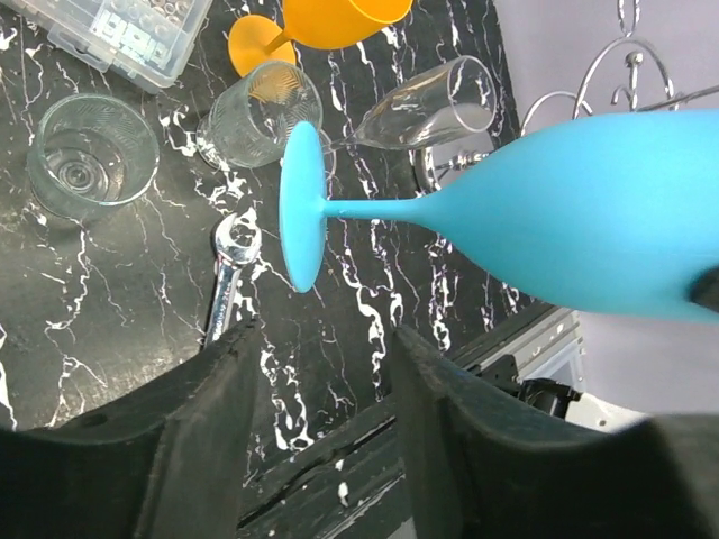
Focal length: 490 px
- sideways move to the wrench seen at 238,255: 83 mm left
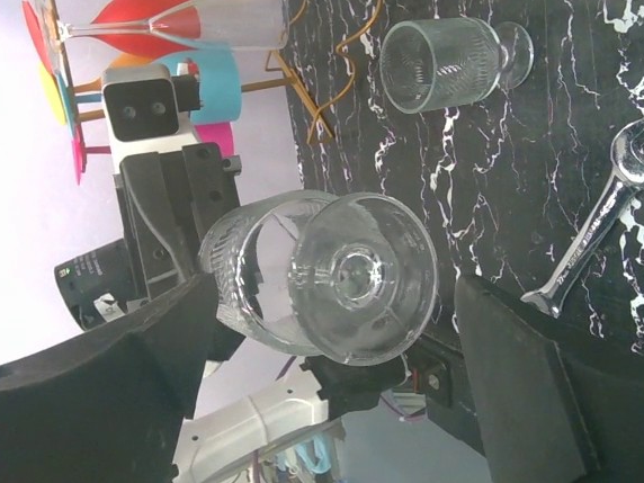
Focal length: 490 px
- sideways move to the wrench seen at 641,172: 215 mm right
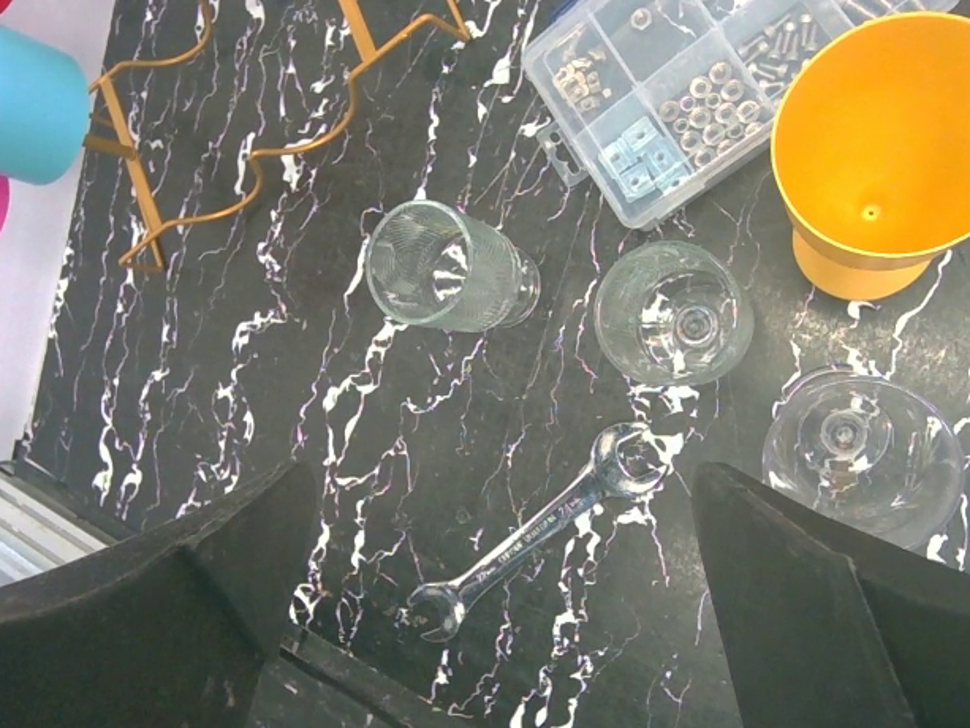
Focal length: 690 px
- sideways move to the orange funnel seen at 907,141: 170 mm right
